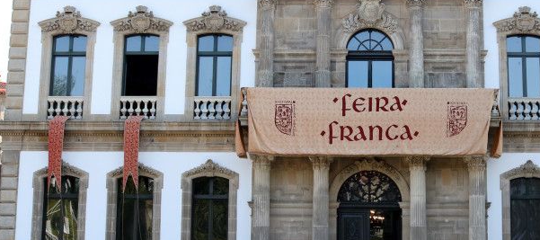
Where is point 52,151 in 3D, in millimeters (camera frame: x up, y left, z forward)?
(-820, 5725, 25291)

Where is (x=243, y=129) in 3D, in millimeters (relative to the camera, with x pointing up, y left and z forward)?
(-254, 666, 24237)

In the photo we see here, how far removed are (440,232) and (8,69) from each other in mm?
12537

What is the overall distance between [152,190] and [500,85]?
32.2 feet

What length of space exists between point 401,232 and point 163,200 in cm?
640

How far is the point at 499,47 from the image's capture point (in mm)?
24557

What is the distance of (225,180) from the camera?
25072 mm

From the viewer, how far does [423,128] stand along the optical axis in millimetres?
23367

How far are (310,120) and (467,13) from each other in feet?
17.1

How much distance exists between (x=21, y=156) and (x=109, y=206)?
279cm

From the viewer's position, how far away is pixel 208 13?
83.5 ft

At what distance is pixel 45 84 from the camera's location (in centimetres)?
2599

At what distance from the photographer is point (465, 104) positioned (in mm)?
23248

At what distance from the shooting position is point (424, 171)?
23.8m

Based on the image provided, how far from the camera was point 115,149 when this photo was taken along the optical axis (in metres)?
25.4

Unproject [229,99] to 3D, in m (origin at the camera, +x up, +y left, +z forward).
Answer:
(0.56, 1.07, 24.96)

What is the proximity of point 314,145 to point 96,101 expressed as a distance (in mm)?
6266

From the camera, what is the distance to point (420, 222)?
2350 cm
